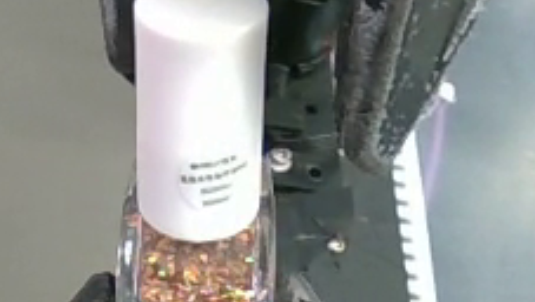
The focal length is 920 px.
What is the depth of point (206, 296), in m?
0.116
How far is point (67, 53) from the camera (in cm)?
48.1
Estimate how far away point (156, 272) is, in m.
0.117
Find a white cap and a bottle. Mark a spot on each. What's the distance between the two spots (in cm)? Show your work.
White cap: pixel (196, 22), depth ≈ 10.1 cm
Bottle: pixel (196, 222), depth ≈ 11.5 cm
Difference across the image ≈ 2.3 cm
Depth difference = 11.5 - 10.1 = 1.4 cm
Total distance = sqrt(difference across the image^2 + depth difference^2) = sqrt(2.3^2 + 1.4^2) = 2.7 cm
